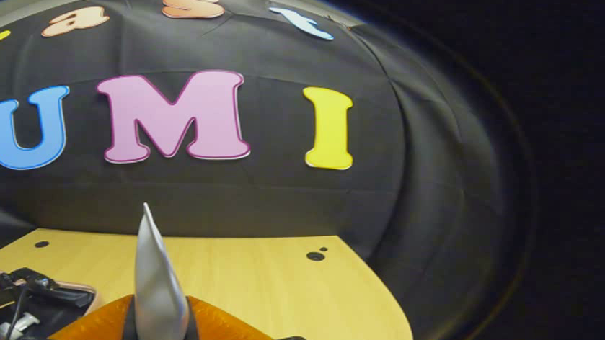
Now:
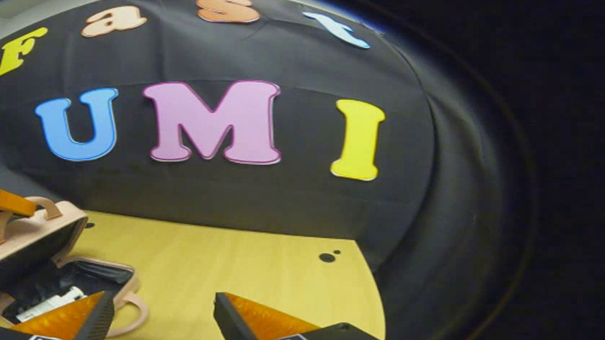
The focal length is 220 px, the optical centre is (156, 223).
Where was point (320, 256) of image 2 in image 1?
[307, 255]
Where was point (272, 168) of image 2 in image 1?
[242, 163]
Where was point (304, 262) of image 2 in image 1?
[292, 263]
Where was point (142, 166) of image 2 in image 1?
[96, 171]
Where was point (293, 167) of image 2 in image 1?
[264, 160]
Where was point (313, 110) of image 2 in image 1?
[279, 99]
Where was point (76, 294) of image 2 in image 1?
[30, 320]
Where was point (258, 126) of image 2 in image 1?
[223, 117]
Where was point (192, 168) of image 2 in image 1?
[152, 169]
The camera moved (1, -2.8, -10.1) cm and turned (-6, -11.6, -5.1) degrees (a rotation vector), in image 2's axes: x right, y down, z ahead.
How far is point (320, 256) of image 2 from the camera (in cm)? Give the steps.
Same point in image 1: (307, 255)
Lens distortion: too large to triangulate
Depth ≈ 54.5 cm
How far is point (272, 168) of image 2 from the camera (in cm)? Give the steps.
Same point in image 1: (242, 163)
Lens distortion: too large to triangulate
Depth ≈ 55.0 cm
